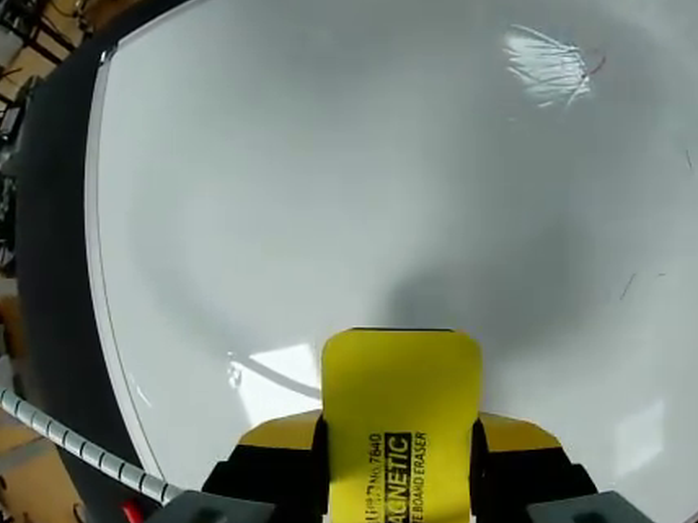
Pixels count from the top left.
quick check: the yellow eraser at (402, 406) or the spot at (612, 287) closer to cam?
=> The yellow eraser at (402, 406)
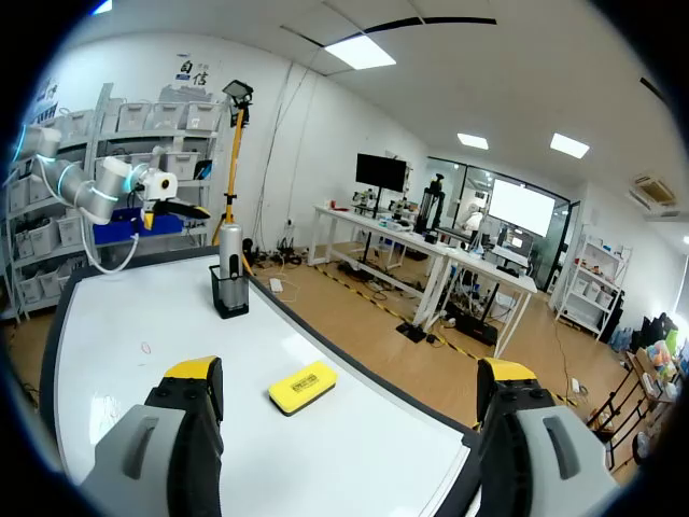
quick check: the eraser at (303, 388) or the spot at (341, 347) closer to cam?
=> The eraser at (303, 388)
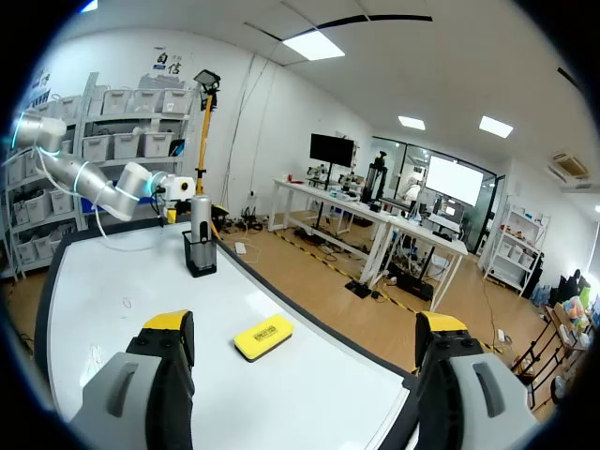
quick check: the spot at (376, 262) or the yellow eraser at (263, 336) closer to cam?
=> The yellow eraser at (263, 336)
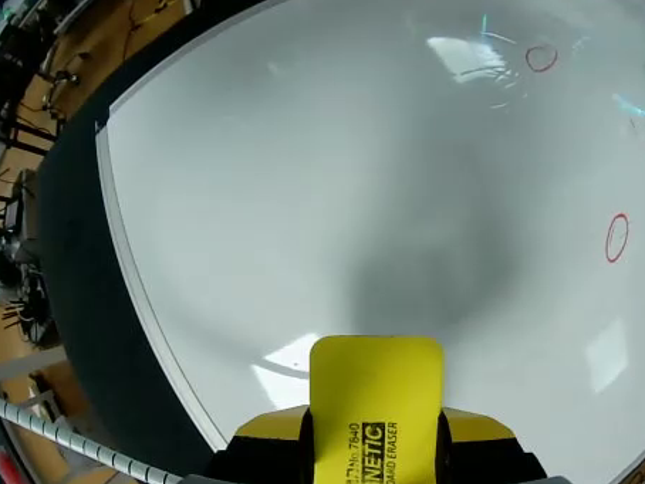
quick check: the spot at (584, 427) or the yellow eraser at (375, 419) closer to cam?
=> The yellow eraser at (375, 419)
